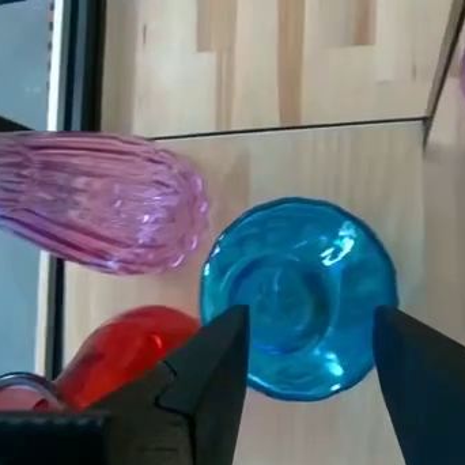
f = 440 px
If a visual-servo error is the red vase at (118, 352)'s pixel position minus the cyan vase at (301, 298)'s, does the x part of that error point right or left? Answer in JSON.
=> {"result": "left"}
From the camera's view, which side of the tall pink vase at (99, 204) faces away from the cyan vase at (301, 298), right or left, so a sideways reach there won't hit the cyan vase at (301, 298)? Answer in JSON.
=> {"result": "left"}
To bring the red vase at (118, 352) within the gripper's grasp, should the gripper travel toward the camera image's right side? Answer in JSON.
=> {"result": "no"}
